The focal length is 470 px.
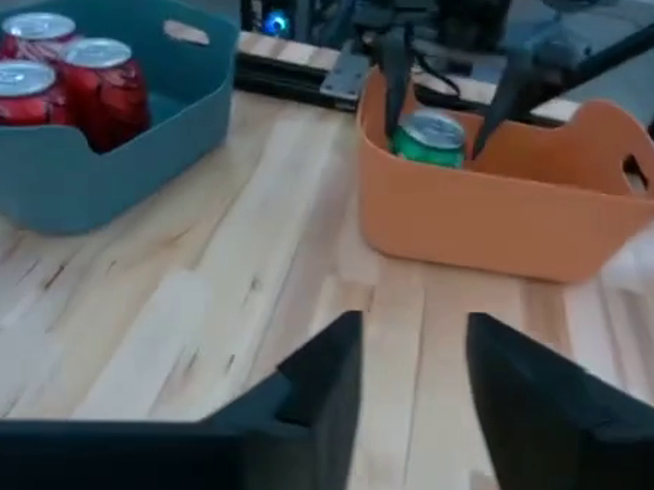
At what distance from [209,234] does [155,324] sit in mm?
108

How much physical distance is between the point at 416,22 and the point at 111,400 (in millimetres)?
364

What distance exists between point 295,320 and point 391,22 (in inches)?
9.99

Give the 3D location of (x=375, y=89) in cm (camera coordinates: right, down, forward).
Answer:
(4.6, -14.4, 43.8)

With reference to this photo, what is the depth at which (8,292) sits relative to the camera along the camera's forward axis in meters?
0.395

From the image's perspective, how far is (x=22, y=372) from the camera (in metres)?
0.347

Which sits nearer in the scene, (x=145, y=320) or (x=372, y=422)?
(x=372, y=422)

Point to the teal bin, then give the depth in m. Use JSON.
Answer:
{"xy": [123, 152], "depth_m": 0.418}

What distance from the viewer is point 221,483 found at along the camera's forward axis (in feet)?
0.119

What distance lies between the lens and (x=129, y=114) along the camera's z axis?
0.446m

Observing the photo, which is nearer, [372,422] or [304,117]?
[372,422]

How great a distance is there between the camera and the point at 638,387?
1.202 ft

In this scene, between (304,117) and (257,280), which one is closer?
(257,280)

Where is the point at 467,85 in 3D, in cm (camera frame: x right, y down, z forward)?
(22.1, -25.0, 72.4)

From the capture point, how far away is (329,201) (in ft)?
1.671

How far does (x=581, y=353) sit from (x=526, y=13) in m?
0.286

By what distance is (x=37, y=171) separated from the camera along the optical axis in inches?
15.00

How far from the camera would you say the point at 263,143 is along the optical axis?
578 millimetres
